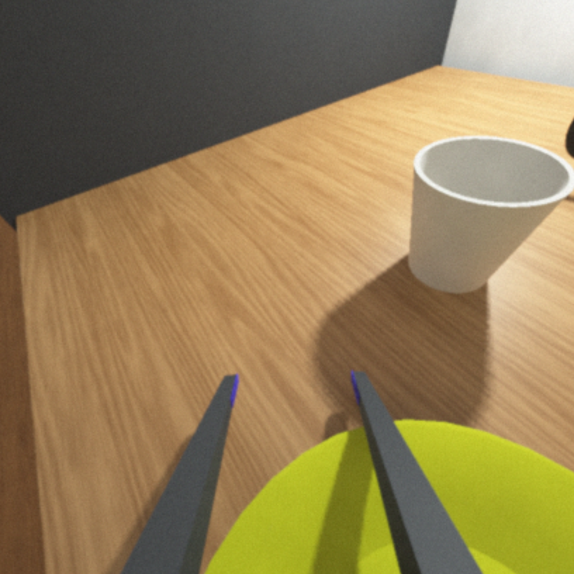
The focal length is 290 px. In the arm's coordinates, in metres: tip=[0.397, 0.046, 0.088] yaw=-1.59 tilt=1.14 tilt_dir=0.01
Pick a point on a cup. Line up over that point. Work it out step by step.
Cup: at (477, 228)
Spot straight below the gripper: (297, 389)
Gap right in the image ≈ 0.110 m
Gap up in the image ≈ 0.060 m
Image right, in the arm's axes = (cos(yaw), sin(yaw)) = (cos(-1.59), sin(-1.59)) = (-0.019, -1.000)
Image up, in the arm's axes = (-sin(yaw), cos(yaw)) = (1.000, -0.019)
Move = gap right × image right + gap up × image up = 0.110 × (-0.019, -1.000) + 0.060 × (1.000, -0.019) = (0.058, -0.111) m
New position = tip + move = (0.397, 0.046) + (0.058, -0.111) = (0.455, -0.065) m
Length of the move = √(0.058² + (-0.111)²) = 0.125 m
Lined up already (within 0.02 m)? 0.125 ≥ 0.02, so no
